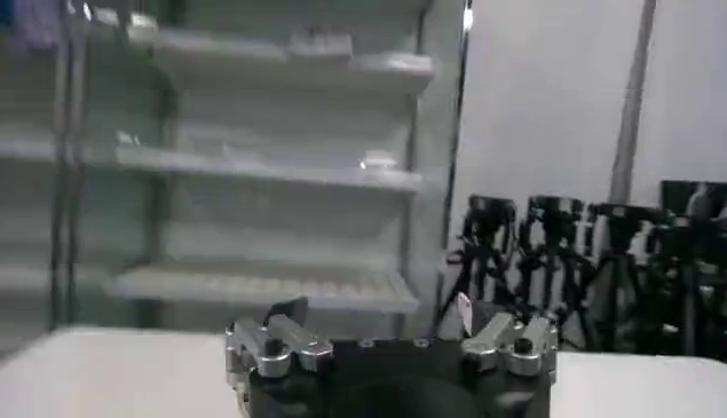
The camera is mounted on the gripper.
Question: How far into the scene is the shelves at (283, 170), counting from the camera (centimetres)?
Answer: 108.4 cm

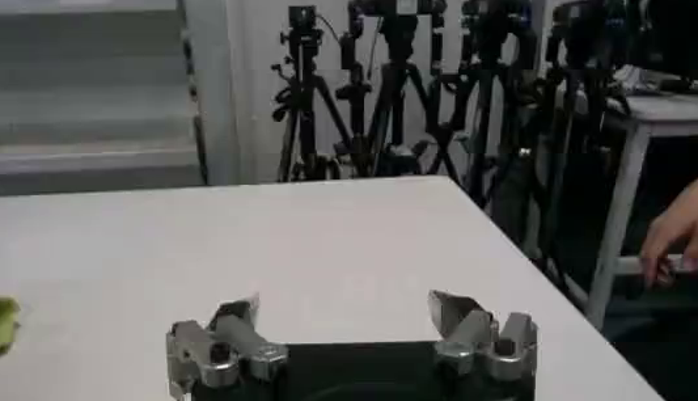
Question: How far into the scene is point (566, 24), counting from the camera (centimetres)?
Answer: 128.2 cm

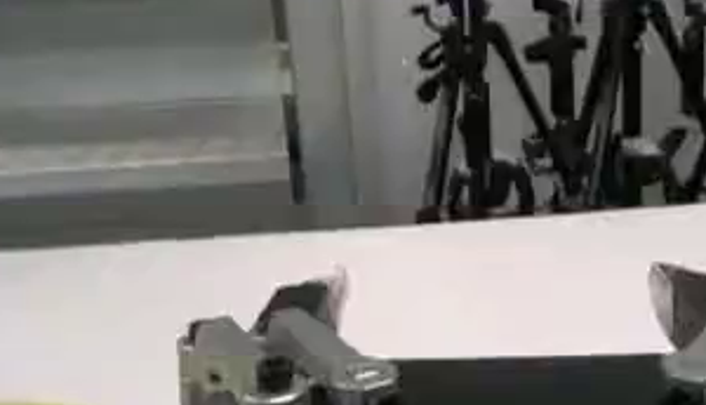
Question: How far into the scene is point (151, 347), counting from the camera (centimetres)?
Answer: 55.5 cm

